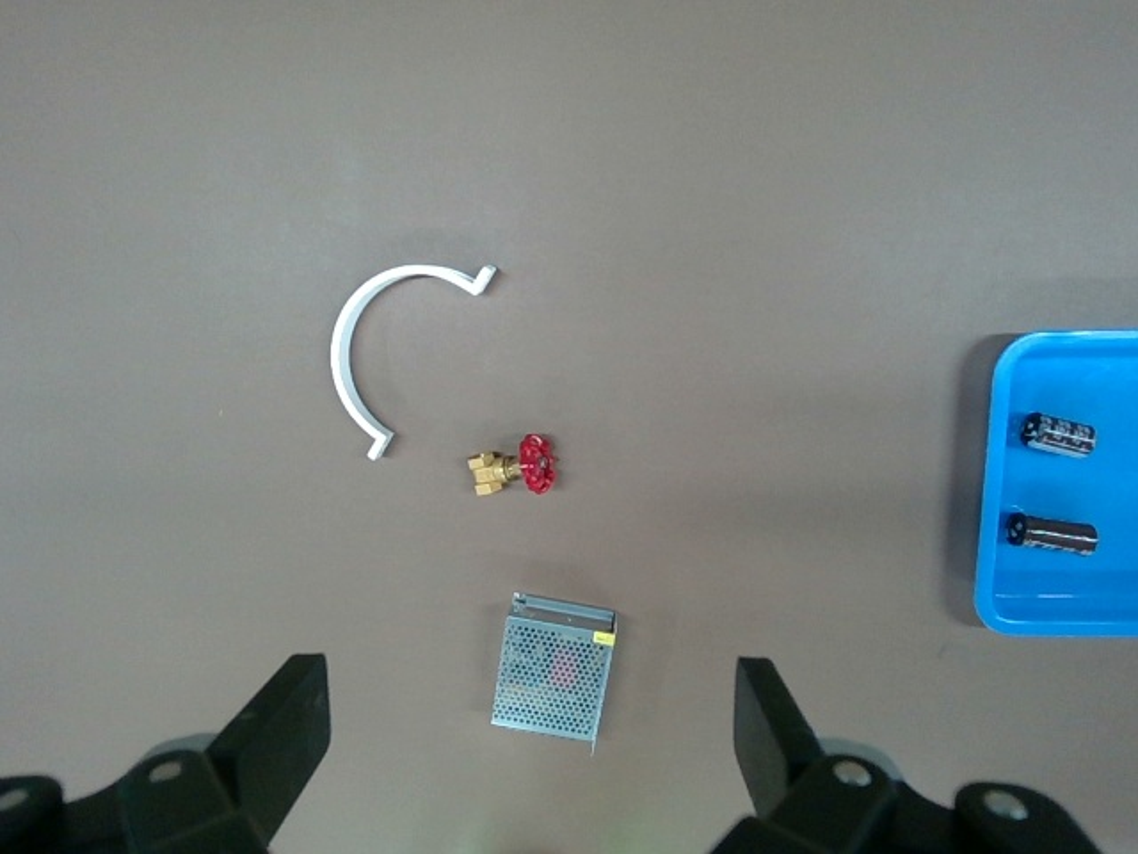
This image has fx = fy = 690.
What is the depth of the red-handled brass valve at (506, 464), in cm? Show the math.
Real size ≈ 7.6 cm
Edges: (468, 466), (553, 463)
Size in the image = sqrt((553 - 468)^2 + (466 - 463)^2) = 85 px
Depth = focal length * real size / size in the image = 690 * 7.6 / 85 = 61.7 cm
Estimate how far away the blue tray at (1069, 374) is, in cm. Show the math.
Real size ≈ 26.2 cm
Edges: (1056, 333), (1056, 634)
Size in the image = 634 - 333 = 301 px
Depth = focal length * real size / size in the image = 690 * 26.2 / 301 = 60.1 cm
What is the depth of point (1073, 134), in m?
0.554
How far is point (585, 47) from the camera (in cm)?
56.4
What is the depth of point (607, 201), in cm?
58.5
